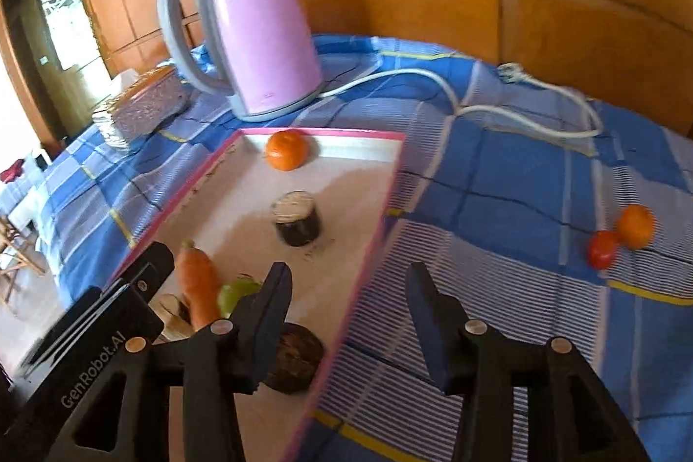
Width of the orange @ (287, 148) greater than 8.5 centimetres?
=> nope
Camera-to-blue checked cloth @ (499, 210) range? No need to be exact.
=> 22 centimetres
